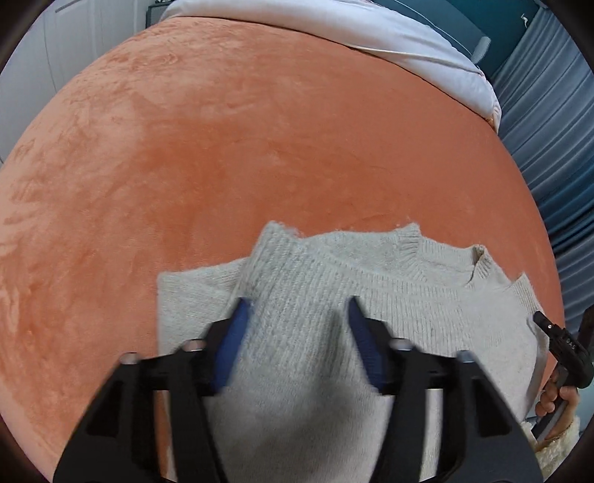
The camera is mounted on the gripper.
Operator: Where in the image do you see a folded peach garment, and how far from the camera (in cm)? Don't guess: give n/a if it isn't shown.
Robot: n/a
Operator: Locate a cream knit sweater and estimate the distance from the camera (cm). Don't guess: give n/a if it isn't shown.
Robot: x=390, y=290, 17cm
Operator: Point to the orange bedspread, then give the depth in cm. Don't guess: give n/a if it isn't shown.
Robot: x=260, y=149, 21cm
